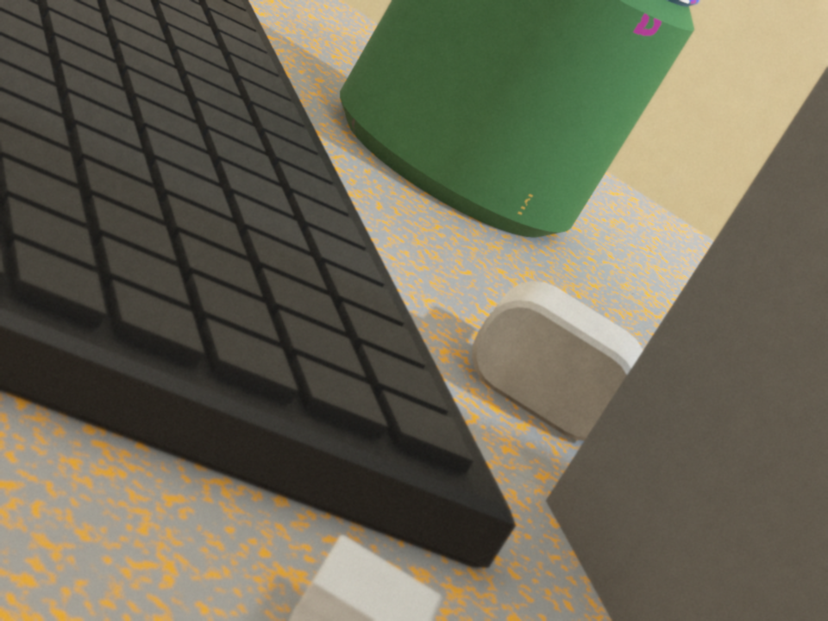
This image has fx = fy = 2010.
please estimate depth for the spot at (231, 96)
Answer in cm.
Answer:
51.0
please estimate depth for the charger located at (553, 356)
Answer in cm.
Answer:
46.6
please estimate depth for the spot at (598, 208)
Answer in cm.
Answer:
70.5
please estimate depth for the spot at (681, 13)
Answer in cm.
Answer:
59.6
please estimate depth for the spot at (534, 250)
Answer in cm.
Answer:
60.7
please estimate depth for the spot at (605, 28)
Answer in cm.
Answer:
57.7
